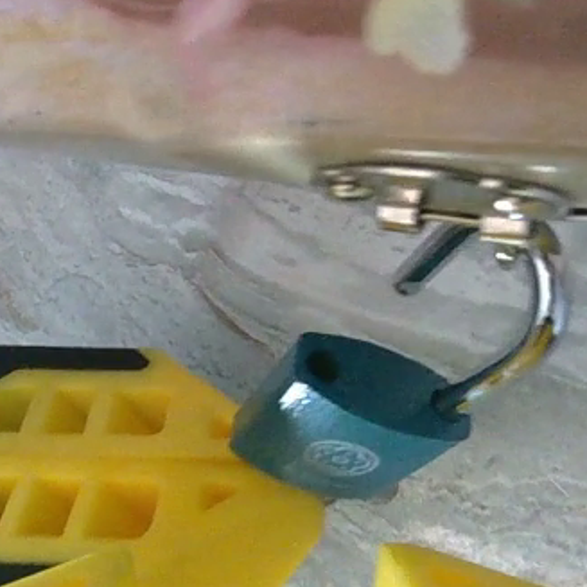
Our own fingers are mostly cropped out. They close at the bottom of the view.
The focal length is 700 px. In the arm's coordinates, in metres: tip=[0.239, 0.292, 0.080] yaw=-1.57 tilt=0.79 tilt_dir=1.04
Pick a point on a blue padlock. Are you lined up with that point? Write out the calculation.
Blue padlock: pixel (347, 415)
Going straight down, the gripper lands at: (464, 470)
Offset right in the image ≈ 0.012 m (measured parallel to the ground, though from here the point appears left of the landing spot)
Offset up in the image ≈ 0.023 m
Image right, in the arm's axes = (cos(yaw), sin(yaw)) = (cos(-1.57), sin(-1.57)) = (0.001, -1.000)
Image up, in the arm's axes = (-sin(yaw), cos(yaw)) = (1.000, 0.001)
Move = offset right · image right + offset up · image up = 0.012 · (0.001, -1.000) + 0.023 · (1.000, 0.001) = (0.023, -0.012) m
Target = tip + move = (0.239, 0.292) + (0.023, -0.012) = (0.262, 0.280) m
Length of the move = √(0.023² + (-0.012)²) = 0.026 m
Lined up (within 0.02 m)? 0.026 ≥ 0.02, so no
